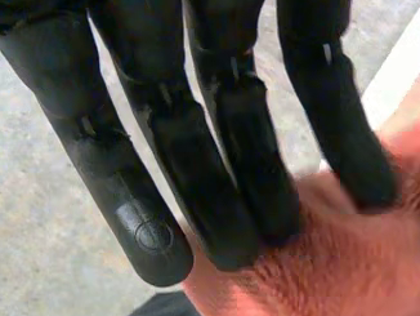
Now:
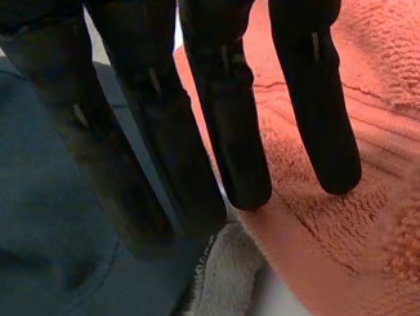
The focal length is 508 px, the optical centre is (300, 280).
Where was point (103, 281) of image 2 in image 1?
out of view
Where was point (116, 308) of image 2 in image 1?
out of view
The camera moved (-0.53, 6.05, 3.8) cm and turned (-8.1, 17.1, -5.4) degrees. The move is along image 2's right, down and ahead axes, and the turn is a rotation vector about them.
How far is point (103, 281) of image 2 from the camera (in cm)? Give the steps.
Same point in image 1: out of view, so can't triangulate
Depth ≈ 17.6 cm
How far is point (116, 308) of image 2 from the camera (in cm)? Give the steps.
Same point in image 1: out of view, so can't triangulate
Depth ≈ 17.6 cm
